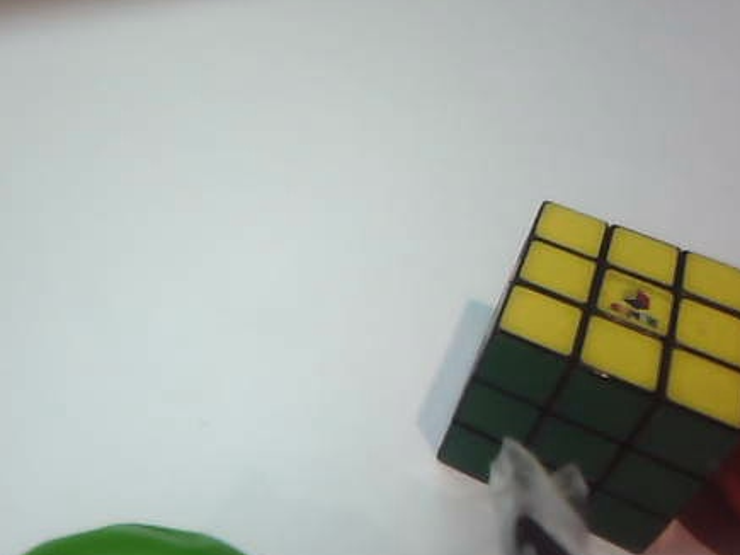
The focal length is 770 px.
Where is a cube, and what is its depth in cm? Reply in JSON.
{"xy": [614, 358], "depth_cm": 17.7}
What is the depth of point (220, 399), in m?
0.23
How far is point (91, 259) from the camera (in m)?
0.26
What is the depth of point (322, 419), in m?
0.23
